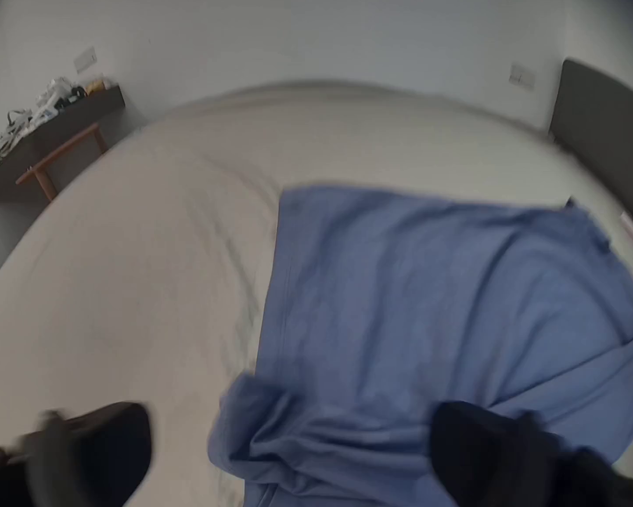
- When you look at this photo, can you tell me which of the two, the spot at x=276, y=168 or the spot located at x=281, y=443, is positioned farther away from the camera that took it?
- The spot at x=276, y=168
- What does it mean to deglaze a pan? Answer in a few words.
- Loosening browned bits with liquid.
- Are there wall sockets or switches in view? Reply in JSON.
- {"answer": "yes"}
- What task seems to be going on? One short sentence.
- The robot seems to be folding or spreading out a piece of cloth.
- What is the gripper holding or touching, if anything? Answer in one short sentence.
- It doesn't clearly hold anything, though its right finger is over the blue cloth and may be touching it.
- So is the spot at x=365, y=183 further from the camera than 84 cm, would you say?
- No
